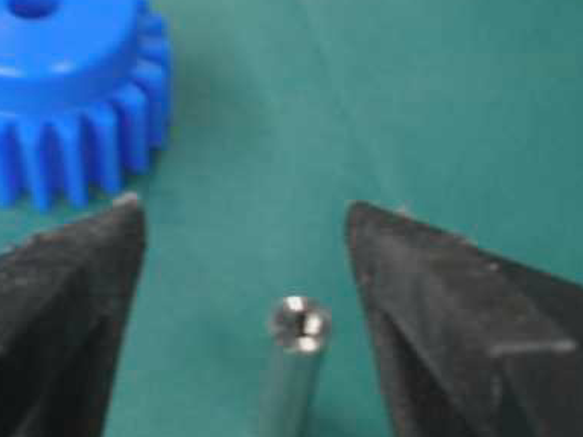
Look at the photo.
Judging by eye, the shaft seen at (293, 370) is 19.0 cm from the camera.
From the lens, the spot at (187, 302) is about 24.1 cm away.
The spot at (136, 344) sits 23.3 cm from the camera.
Between the spot at (20, 96) and the shaft seen at (293, 370), the distance is 9.2 cm.
